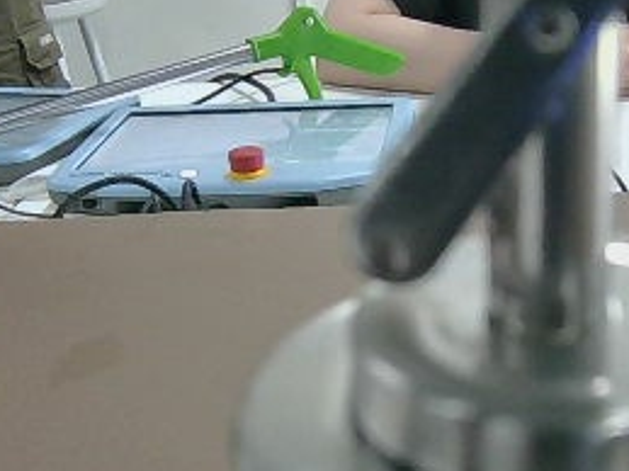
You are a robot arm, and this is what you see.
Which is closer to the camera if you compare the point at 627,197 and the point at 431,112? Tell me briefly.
The point at 431,112, by the look of it.
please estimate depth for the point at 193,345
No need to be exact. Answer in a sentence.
The point at 193,345 sits about 51 cm away.
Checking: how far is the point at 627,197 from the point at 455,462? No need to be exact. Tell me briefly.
Around 52 cm.
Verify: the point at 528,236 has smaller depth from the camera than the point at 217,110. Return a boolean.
true
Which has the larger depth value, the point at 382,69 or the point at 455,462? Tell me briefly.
Probably the point at 382,69.
